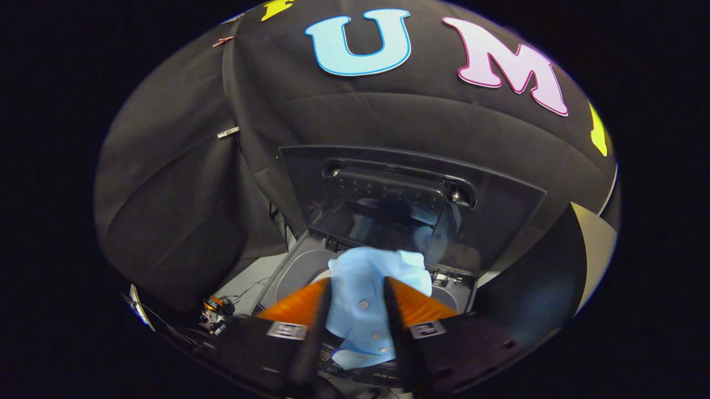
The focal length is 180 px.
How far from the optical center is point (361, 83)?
1.254 feet

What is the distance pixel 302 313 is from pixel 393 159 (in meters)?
0.17

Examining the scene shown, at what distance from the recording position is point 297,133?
577 mm

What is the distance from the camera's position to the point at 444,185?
0.17m

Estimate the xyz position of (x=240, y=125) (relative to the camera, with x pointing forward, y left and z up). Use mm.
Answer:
(606, 538, 421)

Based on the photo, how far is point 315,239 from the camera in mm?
356

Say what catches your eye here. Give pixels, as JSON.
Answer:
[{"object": "washing machine", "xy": [293, 272]}]

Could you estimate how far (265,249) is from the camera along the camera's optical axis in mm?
1085

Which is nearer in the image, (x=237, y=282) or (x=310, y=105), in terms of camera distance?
(x=310, y=105)

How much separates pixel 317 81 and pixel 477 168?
20.89 inches

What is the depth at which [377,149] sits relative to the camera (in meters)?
0.18

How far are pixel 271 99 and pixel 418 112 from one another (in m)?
0.52

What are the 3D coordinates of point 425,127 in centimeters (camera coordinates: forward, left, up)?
(41.0, -16.9, 23.7)

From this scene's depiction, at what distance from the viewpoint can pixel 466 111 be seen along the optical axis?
1.079 ft

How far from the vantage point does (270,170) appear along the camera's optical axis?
0.77 meters

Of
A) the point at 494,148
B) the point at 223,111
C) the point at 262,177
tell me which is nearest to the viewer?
the point at 494,148

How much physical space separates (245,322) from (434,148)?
52.2 cm

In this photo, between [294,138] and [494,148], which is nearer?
[494,148]
